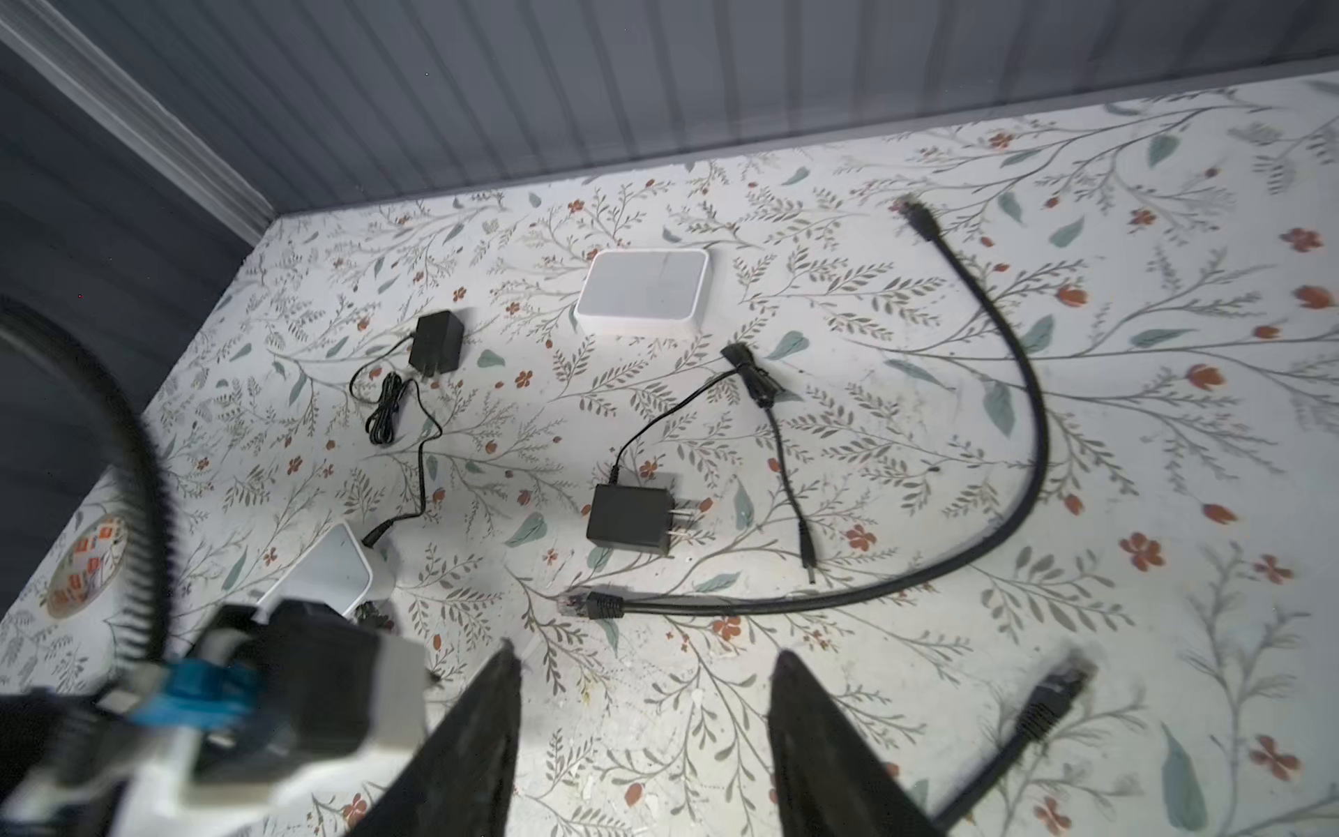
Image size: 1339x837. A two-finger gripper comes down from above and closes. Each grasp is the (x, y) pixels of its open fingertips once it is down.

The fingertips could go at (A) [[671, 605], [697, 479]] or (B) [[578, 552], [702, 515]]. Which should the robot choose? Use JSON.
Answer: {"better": "B", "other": "slips"}

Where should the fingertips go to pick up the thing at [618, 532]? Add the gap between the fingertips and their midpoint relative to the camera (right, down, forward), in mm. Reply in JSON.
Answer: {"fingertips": [[629, 571], [645, 481]], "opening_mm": 56, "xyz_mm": [-5, 72, 308]}

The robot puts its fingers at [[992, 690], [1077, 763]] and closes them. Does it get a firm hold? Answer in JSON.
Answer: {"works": true}

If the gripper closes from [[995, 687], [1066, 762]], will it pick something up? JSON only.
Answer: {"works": true}

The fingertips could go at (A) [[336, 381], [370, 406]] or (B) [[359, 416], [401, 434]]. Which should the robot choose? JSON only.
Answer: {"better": "B", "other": "misses"}

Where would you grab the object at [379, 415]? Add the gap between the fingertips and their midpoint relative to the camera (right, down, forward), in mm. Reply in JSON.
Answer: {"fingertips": [[374, 387], [414, 412]], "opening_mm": 64, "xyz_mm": [-230, -7, 432]}

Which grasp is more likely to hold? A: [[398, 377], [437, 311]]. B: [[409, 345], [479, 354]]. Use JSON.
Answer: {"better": "B", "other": "slips"}

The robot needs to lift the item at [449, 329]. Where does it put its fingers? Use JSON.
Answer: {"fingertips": [[405, 356], [478, 345]]}

